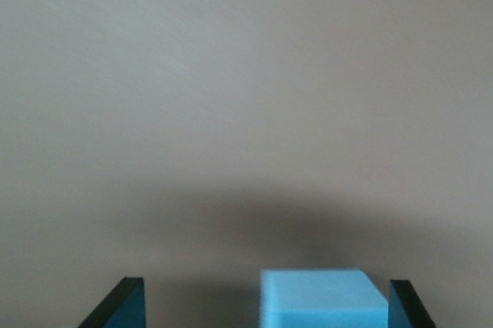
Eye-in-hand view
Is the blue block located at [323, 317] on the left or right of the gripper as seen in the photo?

right

